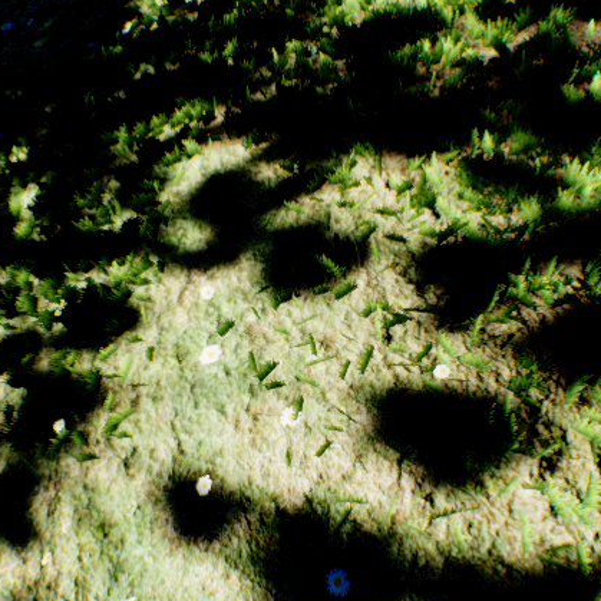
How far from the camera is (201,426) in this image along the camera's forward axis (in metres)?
1.72

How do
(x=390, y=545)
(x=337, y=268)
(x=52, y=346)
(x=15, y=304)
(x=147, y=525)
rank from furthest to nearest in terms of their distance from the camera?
(x=15, y=304) → (x=52, y=346) → (x=337, y=268) → (x=147, y=525) → (x=390, y=545)

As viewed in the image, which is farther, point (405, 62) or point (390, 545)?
point (405, 62)

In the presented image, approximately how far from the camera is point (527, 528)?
129 centimetres

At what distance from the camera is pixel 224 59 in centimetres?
272

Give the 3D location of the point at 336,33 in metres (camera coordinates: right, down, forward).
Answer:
(0.18, -1.36, 2.50)

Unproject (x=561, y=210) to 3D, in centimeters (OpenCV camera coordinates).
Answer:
(96, -32, 178)

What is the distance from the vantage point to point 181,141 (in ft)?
8.35

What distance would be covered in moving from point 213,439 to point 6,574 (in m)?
0.96

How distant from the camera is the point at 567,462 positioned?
4.59 feet

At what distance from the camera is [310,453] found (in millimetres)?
1573

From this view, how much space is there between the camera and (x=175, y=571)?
58.7 inches

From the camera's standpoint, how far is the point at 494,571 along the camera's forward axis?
4.28 ft

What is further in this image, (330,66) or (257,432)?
(330,66)

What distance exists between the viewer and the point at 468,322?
167 centimetres

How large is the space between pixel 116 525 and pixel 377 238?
59.5 inches

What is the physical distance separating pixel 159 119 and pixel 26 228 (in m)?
0.97

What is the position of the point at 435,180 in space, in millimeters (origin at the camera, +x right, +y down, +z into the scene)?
(534, -473, 1917)

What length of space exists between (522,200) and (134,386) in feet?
5.55

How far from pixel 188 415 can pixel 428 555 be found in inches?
38.5

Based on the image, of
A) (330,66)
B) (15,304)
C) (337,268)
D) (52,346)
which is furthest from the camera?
(330,66)

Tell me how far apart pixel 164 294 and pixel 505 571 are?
5.45 feet

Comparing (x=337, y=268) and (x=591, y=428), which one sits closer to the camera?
(x=591, y=428)
